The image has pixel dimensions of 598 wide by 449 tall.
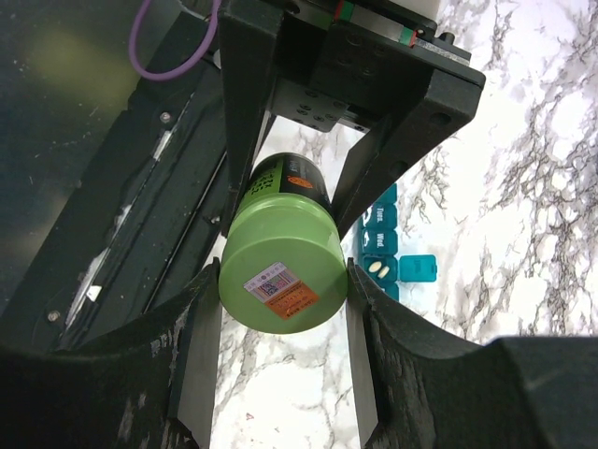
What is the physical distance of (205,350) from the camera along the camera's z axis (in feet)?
0.349

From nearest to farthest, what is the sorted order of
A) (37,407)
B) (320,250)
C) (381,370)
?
1. (37,407)
2. (381,370)
3. (320,250)

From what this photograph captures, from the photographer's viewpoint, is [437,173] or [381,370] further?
[437,173]

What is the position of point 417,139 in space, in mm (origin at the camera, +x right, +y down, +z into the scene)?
(48, -36, 150)

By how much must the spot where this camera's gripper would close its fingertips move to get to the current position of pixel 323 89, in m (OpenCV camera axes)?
(0.016, -0.082, 0.019)

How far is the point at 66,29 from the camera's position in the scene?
424 mm

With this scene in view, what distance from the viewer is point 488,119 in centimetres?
47.0

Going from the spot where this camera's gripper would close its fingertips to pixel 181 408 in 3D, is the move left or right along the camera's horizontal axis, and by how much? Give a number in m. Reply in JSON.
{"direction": "left", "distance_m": 0.021}

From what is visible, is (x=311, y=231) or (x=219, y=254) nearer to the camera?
(x=311, y=231)

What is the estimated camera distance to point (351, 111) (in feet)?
0.657

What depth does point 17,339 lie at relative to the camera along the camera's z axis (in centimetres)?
35.8

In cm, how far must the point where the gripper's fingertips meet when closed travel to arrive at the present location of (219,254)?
26.2

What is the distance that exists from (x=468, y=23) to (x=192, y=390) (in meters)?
0.573

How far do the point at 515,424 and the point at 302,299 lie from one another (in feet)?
0.353

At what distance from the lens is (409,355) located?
0.061 metres

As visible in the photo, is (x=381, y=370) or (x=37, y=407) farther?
(x=381, y=370)

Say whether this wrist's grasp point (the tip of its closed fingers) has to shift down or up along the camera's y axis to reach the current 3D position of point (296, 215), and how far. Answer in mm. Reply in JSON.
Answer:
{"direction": "up", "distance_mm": 24}

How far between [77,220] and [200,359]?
35.9 cm

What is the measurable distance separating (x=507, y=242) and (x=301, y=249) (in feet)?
1.308

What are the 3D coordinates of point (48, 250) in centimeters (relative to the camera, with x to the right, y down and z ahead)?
(-26.3, 2.5, 37.7)

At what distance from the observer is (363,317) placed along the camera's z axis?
9.9cm

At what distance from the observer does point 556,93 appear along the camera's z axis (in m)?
0.490

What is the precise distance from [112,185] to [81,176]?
0.113 feet

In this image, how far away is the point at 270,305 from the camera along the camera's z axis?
142 millimetres

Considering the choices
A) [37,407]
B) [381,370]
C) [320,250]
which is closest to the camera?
[37,407]

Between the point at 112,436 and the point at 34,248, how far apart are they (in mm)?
403

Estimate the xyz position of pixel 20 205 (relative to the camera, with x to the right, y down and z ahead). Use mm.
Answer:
(-297, -22, 382)
